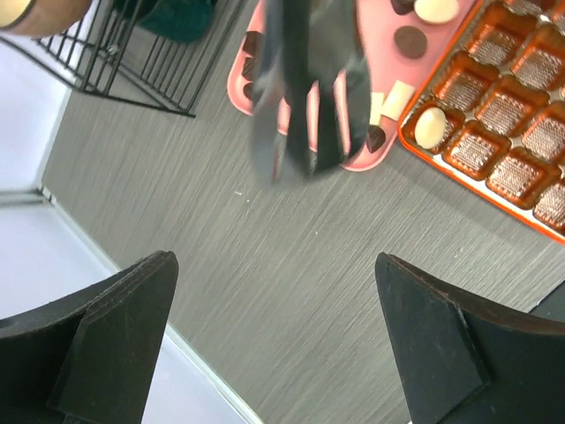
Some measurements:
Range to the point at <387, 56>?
Roughly 36.0 cm
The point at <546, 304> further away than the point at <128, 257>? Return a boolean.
False
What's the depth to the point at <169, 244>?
Roughly 52.2 cm
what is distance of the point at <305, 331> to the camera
Roughly 44.1 cm
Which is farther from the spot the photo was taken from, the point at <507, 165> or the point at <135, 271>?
The point at <507, 165>
